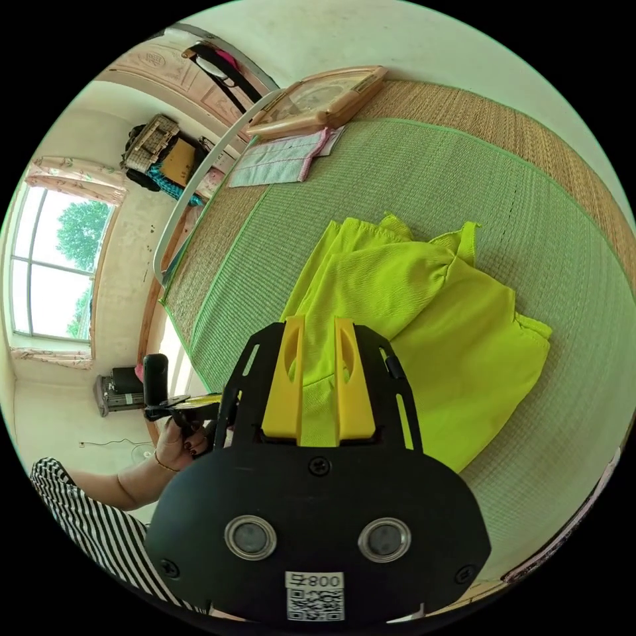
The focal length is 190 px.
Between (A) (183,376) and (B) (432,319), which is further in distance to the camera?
(A) (183,376)

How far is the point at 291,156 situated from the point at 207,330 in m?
0.45

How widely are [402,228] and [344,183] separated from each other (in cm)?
14.8

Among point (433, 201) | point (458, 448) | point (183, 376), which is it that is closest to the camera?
point (458, 448)

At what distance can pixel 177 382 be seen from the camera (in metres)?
1.53

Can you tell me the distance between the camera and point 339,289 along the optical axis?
8.69 inches

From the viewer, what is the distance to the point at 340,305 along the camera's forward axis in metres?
0.22

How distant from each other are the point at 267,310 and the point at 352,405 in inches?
10.58

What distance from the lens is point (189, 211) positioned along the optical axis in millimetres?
1757

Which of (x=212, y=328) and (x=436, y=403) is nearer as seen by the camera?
(x=436, y=403)

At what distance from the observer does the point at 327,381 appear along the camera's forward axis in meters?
0.23

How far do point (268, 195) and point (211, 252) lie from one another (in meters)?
0.22

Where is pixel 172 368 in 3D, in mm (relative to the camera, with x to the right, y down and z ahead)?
(-1609, 504, 1612)

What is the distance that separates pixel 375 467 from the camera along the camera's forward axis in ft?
0.14

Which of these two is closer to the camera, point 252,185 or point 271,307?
point 271,307

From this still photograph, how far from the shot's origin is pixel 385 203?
0.23 metres

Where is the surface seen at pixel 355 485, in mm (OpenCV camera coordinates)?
(10, 46, 40)

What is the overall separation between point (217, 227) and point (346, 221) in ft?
1.29

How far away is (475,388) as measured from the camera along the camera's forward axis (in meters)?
0.16

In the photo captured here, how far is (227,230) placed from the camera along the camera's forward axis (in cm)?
40.2

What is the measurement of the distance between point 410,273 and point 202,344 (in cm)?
44.1

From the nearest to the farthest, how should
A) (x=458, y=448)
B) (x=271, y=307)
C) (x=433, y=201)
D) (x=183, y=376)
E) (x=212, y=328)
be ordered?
1. (x=458, y=448)
2. (x=433, y=201)
3. (x=271, y=307)
4. (x=212, y=328)
5. (x=183, y=376)

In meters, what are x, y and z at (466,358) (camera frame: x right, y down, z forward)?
(0.167, 0.041, 0.169)
